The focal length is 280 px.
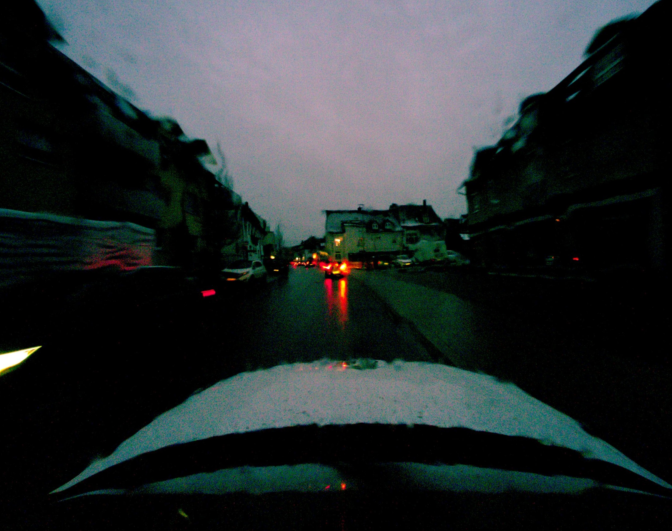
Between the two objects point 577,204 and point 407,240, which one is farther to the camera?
point 407,240

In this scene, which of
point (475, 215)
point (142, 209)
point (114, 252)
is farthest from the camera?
point (475, 215)

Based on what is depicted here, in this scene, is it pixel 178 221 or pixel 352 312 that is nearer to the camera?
pixel 352 312

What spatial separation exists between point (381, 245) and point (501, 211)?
39367 millimetres

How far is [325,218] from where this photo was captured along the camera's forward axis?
58480 millimetres

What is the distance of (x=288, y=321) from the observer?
23.8ft

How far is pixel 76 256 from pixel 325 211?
55.4m

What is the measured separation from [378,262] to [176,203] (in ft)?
72.6

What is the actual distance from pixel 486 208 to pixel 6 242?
854 inches

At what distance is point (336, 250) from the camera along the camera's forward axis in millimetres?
55818

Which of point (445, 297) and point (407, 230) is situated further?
point (407, 230)

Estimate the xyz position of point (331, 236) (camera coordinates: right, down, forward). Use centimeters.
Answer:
(-79, -569, 5565)

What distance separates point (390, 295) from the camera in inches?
420

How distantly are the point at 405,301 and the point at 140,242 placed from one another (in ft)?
25.9

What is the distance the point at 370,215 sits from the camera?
196 feet

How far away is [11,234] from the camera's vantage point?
4.97m

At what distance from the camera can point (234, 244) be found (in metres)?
30.6

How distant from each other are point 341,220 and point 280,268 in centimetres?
2804

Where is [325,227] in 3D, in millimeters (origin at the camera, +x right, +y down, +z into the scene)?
(-2212, -8627, 63094)

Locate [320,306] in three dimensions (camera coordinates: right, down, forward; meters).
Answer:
(-0.48, 1.31, 9.10)

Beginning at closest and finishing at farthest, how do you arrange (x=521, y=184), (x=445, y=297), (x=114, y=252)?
(x=114, y=252)
(x=445, y=297)
(x=521, y=184)

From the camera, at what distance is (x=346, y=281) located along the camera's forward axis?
77.3ft

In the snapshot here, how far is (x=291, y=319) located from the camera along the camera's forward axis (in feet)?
23.8
